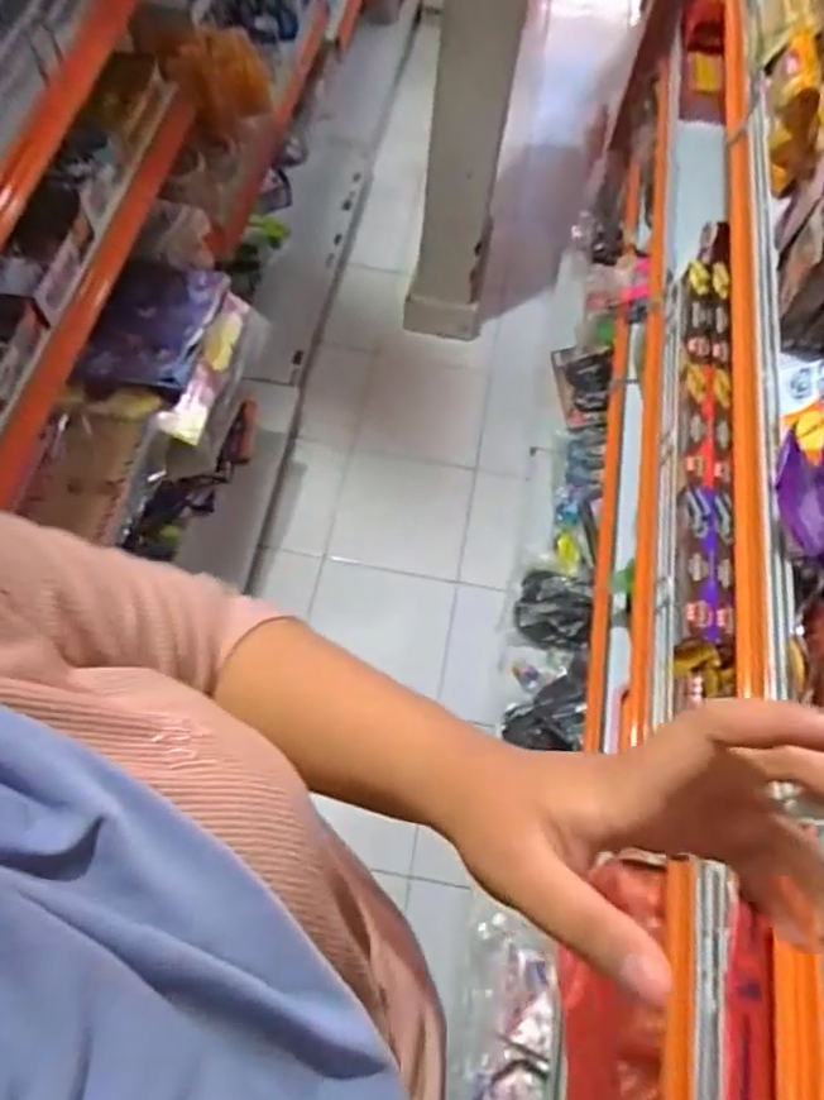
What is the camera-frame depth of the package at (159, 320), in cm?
114.1
